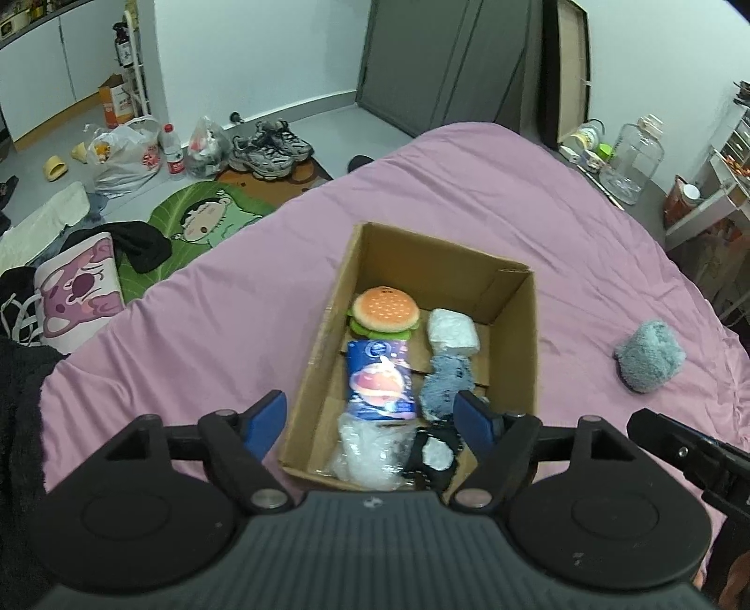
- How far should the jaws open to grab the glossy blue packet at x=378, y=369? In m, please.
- 0.051 meters
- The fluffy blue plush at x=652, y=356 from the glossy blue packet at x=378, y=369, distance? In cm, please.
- 30.5 centimeters
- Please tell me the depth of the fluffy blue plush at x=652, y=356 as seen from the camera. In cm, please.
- 29.1 centimeters
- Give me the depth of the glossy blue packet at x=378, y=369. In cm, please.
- 28.2 centimeters
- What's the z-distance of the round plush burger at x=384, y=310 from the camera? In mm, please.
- 306 millimeters
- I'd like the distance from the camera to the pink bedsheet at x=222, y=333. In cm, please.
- 30.6 centimeters
